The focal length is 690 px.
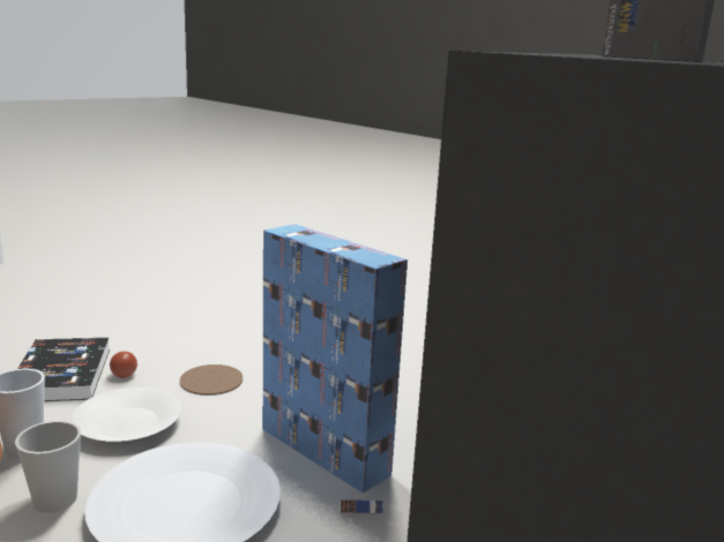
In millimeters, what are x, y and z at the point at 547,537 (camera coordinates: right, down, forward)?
(144, 208, 535)

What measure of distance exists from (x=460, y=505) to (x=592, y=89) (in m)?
0.341

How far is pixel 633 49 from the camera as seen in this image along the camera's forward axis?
657mm

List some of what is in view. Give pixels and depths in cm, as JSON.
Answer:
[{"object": "cup", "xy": [17, 405], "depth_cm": 85.2}, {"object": "book", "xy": [68, 366], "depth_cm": 107.8}, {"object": "plate", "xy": [126, 414], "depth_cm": 98.9}, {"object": "battery", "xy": [362, 506], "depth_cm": 80.8}]

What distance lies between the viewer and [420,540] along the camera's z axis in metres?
0.595

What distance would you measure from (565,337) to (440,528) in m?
0.211

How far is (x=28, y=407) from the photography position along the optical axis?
0.861 m

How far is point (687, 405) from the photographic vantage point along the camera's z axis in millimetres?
458

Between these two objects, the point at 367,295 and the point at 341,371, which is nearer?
the point at 367,295

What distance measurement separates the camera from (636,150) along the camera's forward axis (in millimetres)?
432

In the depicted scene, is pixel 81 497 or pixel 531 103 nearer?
pixel 531 103

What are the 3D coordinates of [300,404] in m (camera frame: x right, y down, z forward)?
(-0.080, 0.174, 0.901)

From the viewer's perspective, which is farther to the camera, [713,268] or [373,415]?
[373,415]

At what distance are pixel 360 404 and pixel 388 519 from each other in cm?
13.7

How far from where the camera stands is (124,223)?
6.439 feet

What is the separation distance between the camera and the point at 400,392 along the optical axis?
43.24 inches

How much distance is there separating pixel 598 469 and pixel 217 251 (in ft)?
4.508

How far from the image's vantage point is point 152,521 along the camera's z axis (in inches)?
30.60
